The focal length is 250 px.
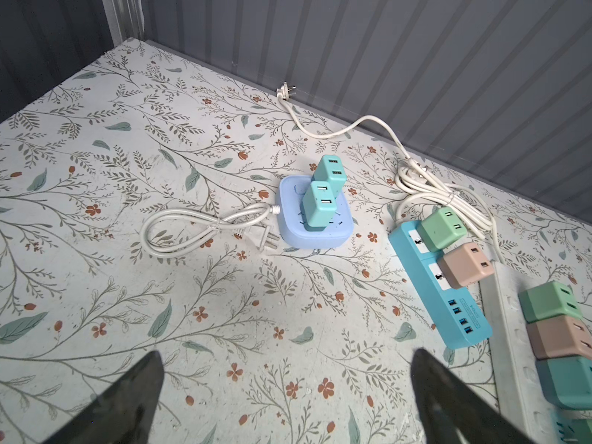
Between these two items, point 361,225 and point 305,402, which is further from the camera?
point 361,225

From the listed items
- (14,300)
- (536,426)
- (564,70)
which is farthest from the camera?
(564,70)

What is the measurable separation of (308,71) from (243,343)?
0.471m

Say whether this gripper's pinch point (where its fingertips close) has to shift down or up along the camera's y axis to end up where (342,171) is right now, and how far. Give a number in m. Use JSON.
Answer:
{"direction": "up", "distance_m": 0.110}

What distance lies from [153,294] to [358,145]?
0.413 meters

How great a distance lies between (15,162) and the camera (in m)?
0.274

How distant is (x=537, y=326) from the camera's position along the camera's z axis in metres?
0.320

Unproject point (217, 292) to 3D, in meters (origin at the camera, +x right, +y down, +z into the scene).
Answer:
(-0.086, 0.072, 0.269)

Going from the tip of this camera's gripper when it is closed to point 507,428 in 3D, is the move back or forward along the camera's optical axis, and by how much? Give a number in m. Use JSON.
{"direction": "back", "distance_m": 0.032}

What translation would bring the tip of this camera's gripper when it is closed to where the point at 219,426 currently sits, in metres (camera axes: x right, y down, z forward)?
(-0.061, 0.114, 0.118)

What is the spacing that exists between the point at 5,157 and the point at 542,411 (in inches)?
25.75

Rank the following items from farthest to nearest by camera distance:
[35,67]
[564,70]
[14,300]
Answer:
[564,70] > [35,67] > [14,300]

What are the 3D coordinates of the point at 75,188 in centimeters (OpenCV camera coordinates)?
(-25.7, -3.7, 28.0)

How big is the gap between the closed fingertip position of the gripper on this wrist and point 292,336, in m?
0.186

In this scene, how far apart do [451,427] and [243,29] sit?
572mm

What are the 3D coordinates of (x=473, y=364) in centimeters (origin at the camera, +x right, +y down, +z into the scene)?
(21.9, 16.5, 31.7)

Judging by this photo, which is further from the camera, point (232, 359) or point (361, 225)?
point (361, 225)

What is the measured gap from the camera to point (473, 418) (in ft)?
0.216

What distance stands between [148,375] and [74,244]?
0.247 metres

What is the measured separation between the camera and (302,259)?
322mm

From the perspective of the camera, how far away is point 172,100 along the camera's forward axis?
40.3 centimetres

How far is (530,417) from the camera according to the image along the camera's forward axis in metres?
0.271

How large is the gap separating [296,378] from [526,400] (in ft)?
0.831

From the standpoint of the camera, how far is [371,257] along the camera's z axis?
0.356 metres

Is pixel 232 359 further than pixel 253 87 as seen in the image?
No

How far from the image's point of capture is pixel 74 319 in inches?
8.59

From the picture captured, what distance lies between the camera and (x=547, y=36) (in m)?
0.395
